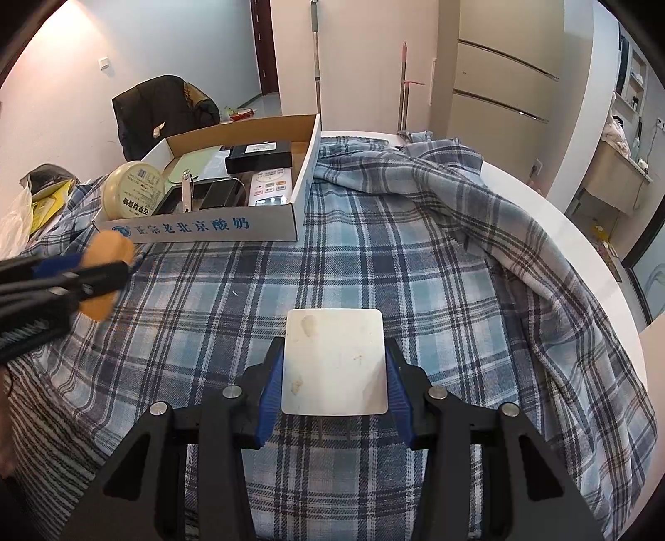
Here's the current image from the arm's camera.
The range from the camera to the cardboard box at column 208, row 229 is 19.1 cm.
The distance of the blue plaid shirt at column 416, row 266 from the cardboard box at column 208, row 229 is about 16.8 cm.
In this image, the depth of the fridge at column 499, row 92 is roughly 69.9 cm.
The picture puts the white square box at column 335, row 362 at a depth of 10.5 cm.
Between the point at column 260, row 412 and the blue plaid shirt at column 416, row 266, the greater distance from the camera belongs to the blue plaid shirt at column 416, row 266.
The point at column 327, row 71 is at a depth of 114.2 cm.
